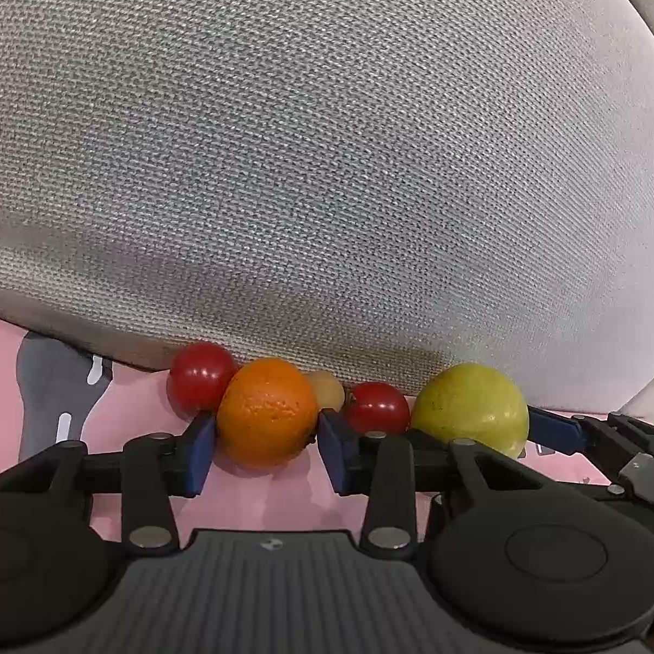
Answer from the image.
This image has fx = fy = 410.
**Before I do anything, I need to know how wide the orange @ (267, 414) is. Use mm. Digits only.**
34

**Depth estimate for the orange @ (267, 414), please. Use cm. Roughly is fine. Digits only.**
14

